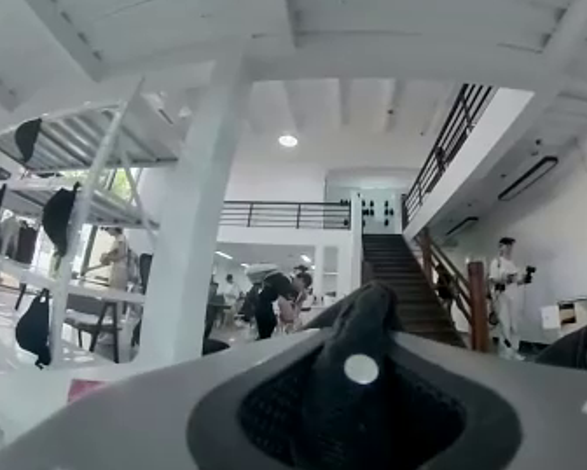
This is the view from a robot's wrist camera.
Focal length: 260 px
Say the depth of the spot at x=556, y=219. Answer in metres.
Answer:
I'd say 2.54 meters.
camera to the spot at x=544, y=11 distance pls
Answer in metres.
Answer:
That's 0.91 meters.
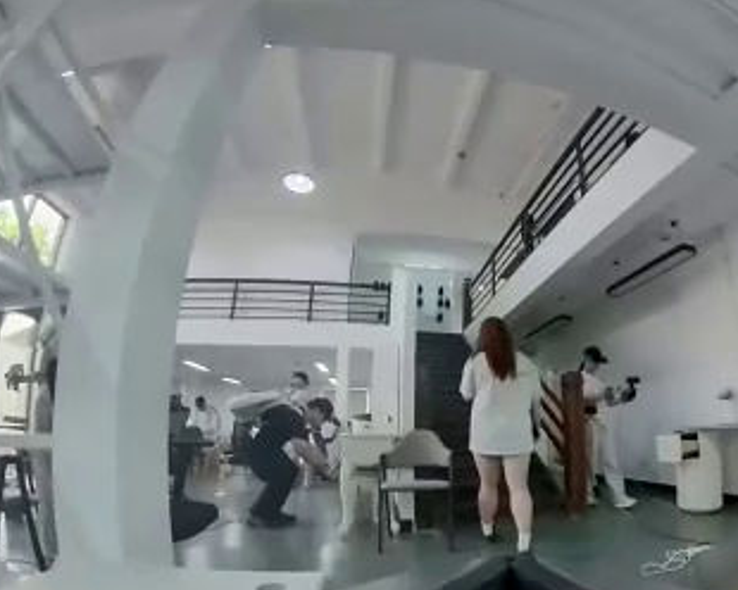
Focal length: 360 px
Say the depth of the spot at x=236, y=248. Answer in metres.
Answer:
I'd say 8.20 meters.
camera to the spot at x=382, y=234 distance pls
Answer in metres.
Answer:
That's 8.65 meters.
